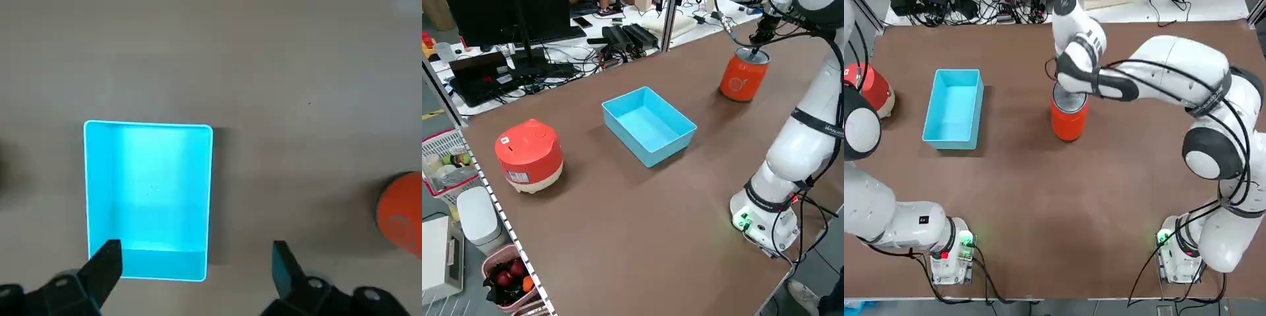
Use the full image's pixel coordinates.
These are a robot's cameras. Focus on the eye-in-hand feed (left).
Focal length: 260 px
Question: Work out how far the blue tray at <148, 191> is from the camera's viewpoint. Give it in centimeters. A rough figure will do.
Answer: 59 centimeters

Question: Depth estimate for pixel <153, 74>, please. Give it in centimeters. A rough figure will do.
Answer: 55 centimeters

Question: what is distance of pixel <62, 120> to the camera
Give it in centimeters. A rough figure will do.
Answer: 57 centimeters

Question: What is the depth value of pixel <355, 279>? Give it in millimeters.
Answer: 631 millimeters

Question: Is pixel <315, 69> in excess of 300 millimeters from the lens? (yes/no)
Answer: Yes

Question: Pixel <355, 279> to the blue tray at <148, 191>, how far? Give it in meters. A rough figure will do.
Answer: 0.55 meters

